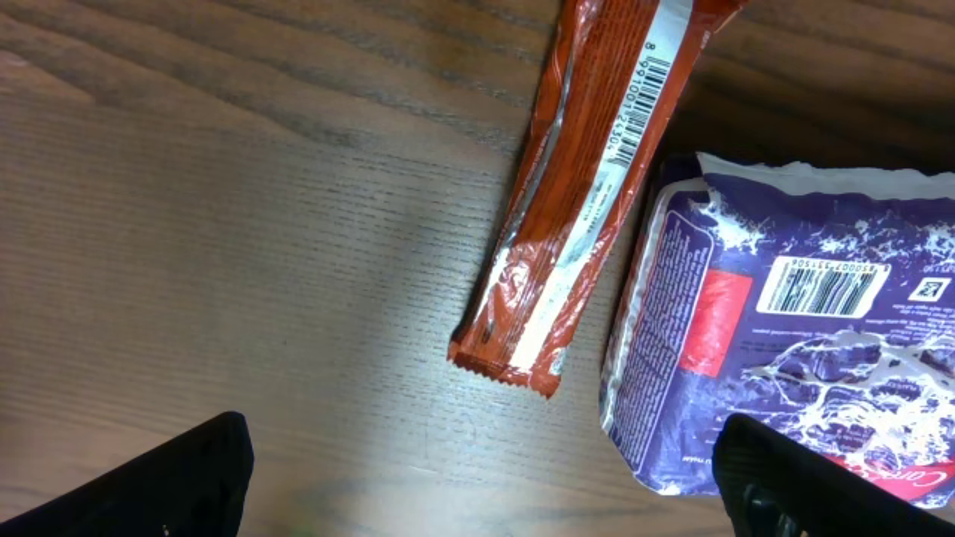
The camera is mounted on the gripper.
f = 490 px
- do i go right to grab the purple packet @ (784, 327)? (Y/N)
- Y
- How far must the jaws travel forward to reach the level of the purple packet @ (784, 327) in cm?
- Approx. 5.3 centimetres
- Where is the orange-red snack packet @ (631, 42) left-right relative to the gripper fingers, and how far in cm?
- 4.3 centimetres to the right
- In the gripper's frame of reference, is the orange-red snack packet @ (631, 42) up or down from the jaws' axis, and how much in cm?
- 7.0 centimetres up
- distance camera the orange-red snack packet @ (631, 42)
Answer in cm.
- Approx. 13.4 centimetres
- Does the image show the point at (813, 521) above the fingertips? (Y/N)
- N
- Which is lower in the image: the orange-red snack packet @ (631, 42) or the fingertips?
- The fingertips
